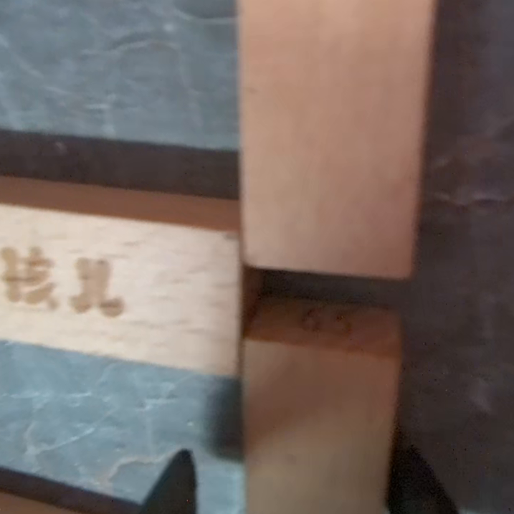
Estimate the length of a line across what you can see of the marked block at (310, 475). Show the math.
True size ≈ 2.4 cm
Opposite edges: (246, 472), (386, 480)
Size in pixels = sqrt((386 - 246)^2 + (480 - 472)^2) = 140 px
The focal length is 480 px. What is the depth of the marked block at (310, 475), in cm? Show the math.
Distance from the camera = focal length * true size / size in pixels = 480 * 2.4 / 140 = 8.2 cm
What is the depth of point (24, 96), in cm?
8.7
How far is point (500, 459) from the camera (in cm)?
9.1
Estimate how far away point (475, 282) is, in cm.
8.2
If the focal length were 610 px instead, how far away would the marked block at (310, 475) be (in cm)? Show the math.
Distance from the camera = focal length * true size / size in pixels = 610 * 2.4 / 140 = 10.5 cm
